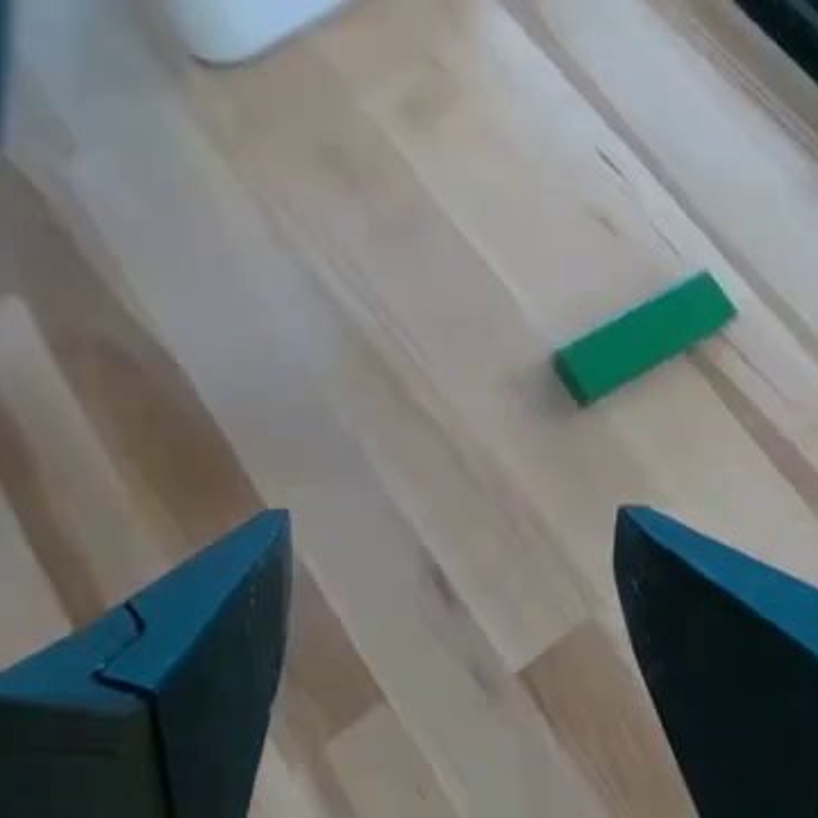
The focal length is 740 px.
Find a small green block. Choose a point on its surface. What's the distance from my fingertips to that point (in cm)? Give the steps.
Where the fingertips would meet: pixel (464, 535), depth ≈ 10.9 cm
Small green block: pixel (666, 326), depth ≈ 30.1 cm
Ahead = object depth - fingertip depth = 30.1 - 10.9 = 19.2 cm
Right of the fingertips ≈ 10.2 cm
Down from the fingertips ≈ -5.3 cm
Straight-line distance = sqrt(ahead^2 + right^2 + down^2) = sqrt(19.2^2 + 10.2^2 + (-5.3)^2) = 22.4 cm
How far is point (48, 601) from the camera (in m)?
0.29
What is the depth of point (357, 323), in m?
0.32
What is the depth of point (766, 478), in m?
0.30
